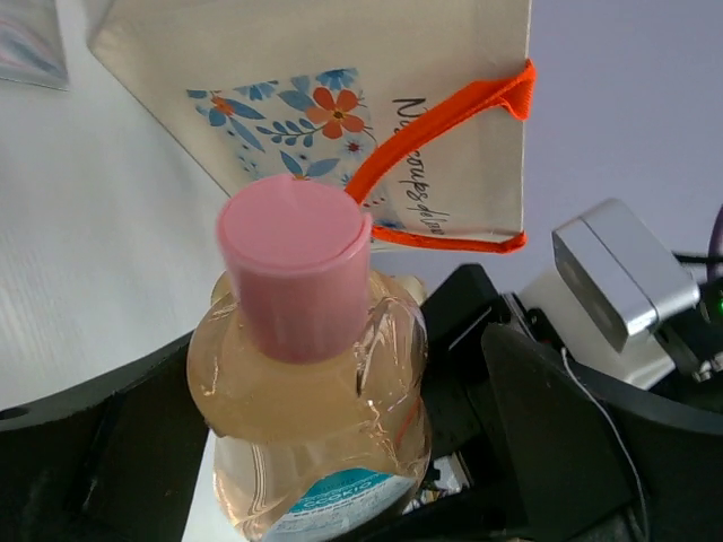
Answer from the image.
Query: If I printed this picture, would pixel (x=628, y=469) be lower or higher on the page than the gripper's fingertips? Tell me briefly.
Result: In the picture, pixel (x=628, y=469) appears lower than the gripper's fingertips.
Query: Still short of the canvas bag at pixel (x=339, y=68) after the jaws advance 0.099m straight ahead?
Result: yes
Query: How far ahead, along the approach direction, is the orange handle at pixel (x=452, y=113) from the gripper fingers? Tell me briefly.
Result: Looks like 0.163m.
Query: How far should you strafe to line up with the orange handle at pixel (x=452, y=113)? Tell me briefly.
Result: Close to 0.054m to the right.
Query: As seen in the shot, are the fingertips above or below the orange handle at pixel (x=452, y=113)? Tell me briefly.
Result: The fingertips appear below the orange handle at pixel (x=452, y=113) in the shot.
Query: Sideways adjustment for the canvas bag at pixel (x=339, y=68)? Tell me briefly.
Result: For the canvas bag at pixel (x=339, y=68): 0.014m to the left.
